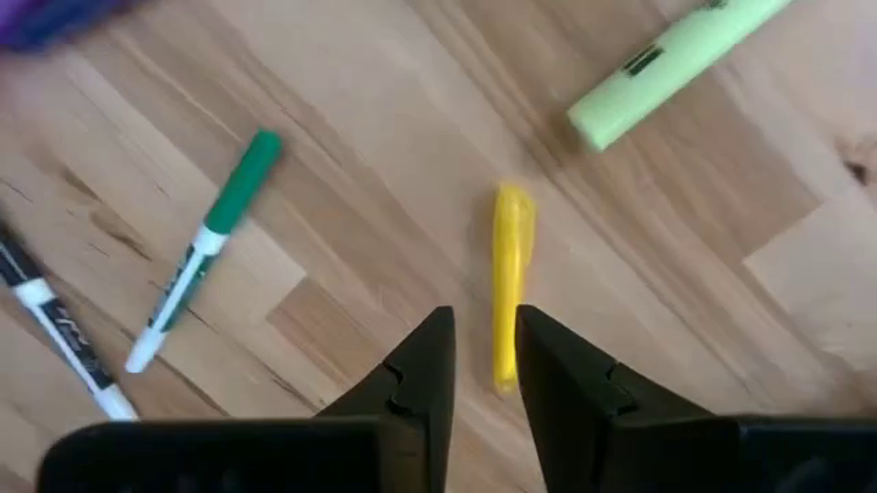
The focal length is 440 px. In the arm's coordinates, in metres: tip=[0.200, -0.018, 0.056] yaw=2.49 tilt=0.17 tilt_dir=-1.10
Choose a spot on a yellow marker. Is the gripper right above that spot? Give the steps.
Yellow marker: pixel (510, 280)
Spot straight below the gripper: (501, 247)
Gap right in the image ≈ 0.004 m
Gap up in the image ≈ -0.013 m
Image right, in the arm's axes = (cos(yaw), sin(yaw)) = (cos(2.49), sin(2.49)) = (-0.795, 0.606)
Image up, in the arm's axes = (-sin(yaw), cos(yaw)) = (-0.606, -0.795)
Move = gap right * image right + gap up * image up = 0.004 * (-0.795, 0.606) + (-0.013) * (-0.606, -0.795) = (0.005, 0.013) m
Goal = tip + move = (0.200, -0.018) + (0.005, 0.013) = (0.205, -0.005) m
Distance to move = sqrt(0.005^2 + 0.013^2) = 0.014 m
Lined up (within 0.02 m)? 0.014 < 0.02, so yes
